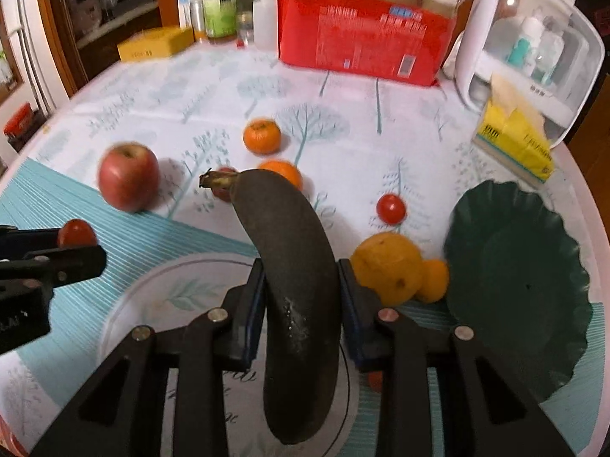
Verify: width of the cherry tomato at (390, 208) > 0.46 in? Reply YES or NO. YES
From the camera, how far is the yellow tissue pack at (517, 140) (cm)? roughly 25.4 cm
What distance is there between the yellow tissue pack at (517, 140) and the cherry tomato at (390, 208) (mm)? roughly 238 mm
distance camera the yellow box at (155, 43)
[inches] roughly 16.8 in
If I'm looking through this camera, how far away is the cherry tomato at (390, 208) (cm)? roughly 21.1 cm
